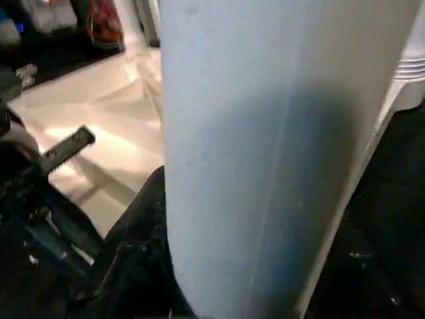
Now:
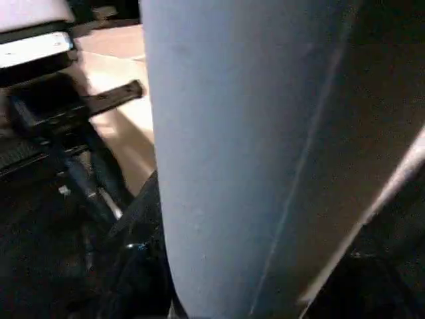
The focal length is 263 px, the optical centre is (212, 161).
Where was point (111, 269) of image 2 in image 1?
on the gripper
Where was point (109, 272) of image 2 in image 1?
on the gripper
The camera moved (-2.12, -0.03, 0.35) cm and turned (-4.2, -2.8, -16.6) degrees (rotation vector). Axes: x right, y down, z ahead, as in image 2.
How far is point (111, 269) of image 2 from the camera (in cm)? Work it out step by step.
In image 1: it moves with the camera, so can't triangulate
Depth ≈ 5.9 cm
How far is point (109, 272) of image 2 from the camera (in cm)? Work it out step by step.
In image 1: it moves with the camera, so can't triangulate
Depth ≈ 5.8 cm
